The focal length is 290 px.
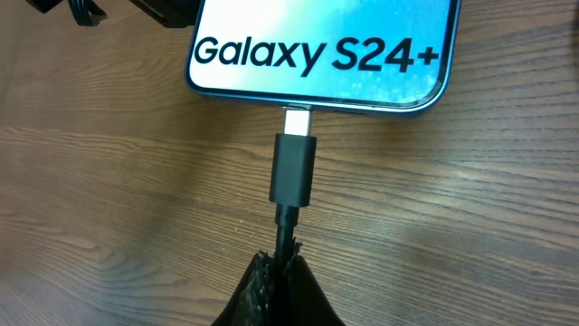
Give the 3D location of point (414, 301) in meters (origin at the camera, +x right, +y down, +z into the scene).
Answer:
(0.103, 0.112, 0.234)

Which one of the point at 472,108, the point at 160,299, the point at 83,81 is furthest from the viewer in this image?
the point at 83,81

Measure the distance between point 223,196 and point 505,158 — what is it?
0.881 ft

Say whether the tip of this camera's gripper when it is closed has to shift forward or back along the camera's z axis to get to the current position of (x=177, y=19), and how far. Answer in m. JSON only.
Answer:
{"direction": "forward", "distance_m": 0.059}

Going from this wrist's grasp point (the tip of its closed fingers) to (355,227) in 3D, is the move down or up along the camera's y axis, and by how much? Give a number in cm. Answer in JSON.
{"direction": "down", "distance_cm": 2.4}

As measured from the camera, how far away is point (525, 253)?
208 mm

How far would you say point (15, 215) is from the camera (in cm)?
55.4

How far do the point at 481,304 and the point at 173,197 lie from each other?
33.5cm

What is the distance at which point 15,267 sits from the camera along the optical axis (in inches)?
20.41

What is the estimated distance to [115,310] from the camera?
386 mm

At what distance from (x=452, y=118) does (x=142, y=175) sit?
1.250 ft

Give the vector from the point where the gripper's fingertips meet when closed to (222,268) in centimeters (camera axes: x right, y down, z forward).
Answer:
(-7.1, 8.2, 22.7)

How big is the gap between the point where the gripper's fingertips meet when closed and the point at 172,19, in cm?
13.9

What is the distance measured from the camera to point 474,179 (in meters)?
0.229

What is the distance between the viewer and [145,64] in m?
0.450

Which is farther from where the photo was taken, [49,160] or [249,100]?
[49,160]

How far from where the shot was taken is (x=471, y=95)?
0.241 m

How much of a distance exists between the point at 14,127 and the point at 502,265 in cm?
86.0

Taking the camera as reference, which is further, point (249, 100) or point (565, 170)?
point (565, 170)

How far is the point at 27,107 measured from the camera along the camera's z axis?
61.2cm

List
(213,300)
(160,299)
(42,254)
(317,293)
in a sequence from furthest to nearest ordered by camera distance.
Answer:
(42,254) → (160,299) → (213,300) → (317,293)

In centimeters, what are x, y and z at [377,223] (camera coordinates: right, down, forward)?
(8.0, 5.4, 25.7)

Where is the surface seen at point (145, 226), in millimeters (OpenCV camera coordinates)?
(-188, 86, 388)

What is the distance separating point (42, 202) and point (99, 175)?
16.3 centimetres

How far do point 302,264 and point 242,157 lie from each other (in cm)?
26.1

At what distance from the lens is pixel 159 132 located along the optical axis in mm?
407
